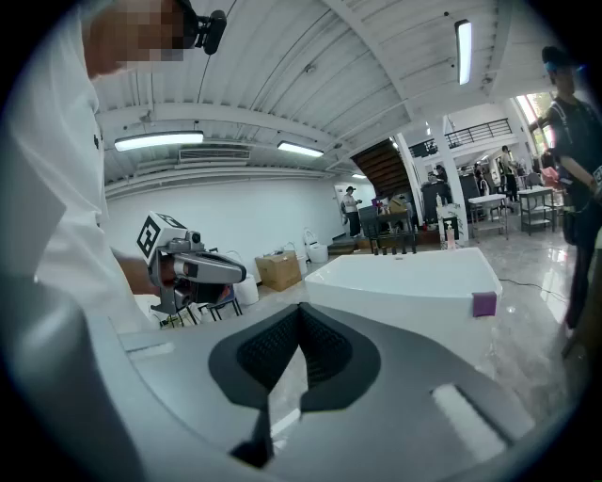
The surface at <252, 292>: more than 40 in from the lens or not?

yes

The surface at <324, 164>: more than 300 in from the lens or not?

no

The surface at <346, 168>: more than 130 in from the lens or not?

yes

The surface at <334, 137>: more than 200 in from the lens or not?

no

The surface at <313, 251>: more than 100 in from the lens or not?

yes

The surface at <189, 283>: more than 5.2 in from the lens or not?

yes

